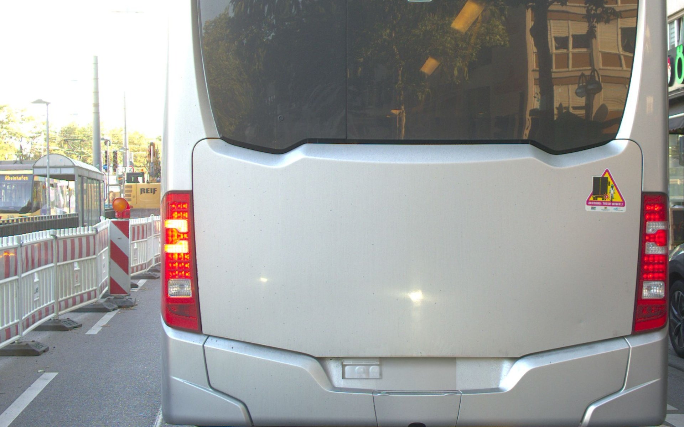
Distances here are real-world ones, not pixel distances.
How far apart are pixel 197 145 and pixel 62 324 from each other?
27.2ft

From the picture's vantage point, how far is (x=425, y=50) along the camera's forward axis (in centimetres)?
580

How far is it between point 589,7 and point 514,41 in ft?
1.26

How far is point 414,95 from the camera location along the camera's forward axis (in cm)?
580

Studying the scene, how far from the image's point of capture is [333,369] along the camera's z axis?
5.80 meters

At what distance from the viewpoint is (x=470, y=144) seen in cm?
578

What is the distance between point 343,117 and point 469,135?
23.7 inches

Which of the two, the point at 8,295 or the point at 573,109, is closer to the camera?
the point at 573,109

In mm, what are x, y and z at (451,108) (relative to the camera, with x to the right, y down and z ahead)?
(529, -473, 5751)

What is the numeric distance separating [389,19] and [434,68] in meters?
0.31

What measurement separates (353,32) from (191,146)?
3.08 ft

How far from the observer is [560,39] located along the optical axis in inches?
225

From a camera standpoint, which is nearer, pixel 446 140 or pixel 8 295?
pixel 446 140

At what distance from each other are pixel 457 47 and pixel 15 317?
6.61 m

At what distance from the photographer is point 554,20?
18.9ft

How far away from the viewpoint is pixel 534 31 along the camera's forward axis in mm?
5766

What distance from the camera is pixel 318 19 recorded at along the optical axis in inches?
228

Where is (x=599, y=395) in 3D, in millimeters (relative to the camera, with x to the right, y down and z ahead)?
(1237, 880, 5813)

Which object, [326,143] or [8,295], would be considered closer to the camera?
[326,143]

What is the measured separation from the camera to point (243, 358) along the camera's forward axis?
19.1 feet

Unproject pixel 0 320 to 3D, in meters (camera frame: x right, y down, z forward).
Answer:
(-2.91, 0.95, 10.47)
